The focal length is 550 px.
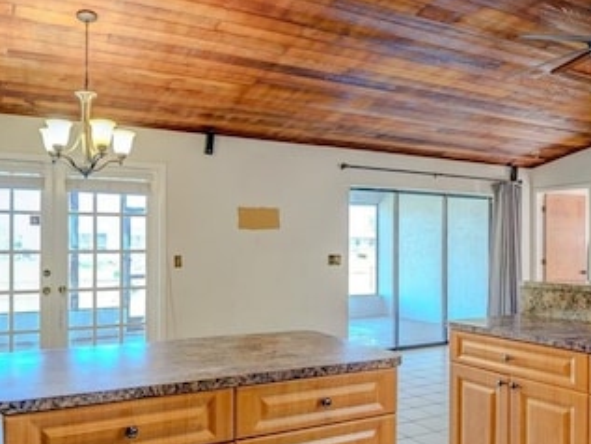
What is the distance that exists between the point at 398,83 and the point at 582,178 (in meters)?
3.49

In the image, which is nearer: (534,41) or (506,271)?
(534,41)

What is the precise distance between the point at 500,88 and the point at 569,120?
1.44 m

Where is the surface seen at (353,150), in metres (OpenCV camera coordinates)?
(0.62, -0.75, 5.97)

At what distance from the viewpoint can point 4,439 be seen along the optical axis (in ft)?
4.26

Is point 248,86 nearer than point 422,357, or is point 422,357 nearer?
point 248,86

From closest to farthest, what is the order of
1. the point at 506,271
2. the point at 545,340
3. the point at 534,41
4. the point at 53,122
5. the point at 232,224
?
the point at 545,340 → the point at 53,122 → the point at 534,41 → the point at 232,224 → the point at 506,271

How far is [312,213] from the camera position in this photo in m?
5.70

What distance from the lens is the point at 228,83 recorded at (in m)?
4.29

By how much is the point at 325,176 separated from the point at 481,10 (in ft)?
8.24

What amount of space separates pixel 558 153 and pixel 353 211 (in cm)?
274

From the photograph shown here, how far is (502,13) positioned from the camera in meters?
3.67

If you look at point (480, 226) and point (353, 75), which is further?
point (480, 226)

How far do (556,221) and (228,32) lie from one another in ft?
18.2

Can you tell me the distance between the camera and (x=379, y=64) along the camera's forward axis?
13.9 ft

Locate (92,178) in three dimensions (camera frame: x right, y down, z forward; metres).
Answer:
(-1.70, -0.36, 4.62)

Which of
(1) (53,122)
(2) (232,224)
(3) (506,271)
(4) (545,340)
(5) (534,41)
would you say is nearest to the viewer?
(4) (545,340)

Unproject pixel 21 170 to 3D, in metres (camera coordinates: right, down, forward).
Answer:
(-2.19, -0.40, 4.41)

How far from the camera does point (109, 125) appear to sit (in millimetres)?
2879

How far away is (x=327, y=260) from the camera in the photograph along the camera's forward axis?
5.79 meters

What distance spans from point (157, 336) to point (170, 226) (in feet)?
3.23

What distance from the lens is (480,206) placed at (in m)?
7.09

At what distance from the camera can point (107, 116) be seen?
4593 mm
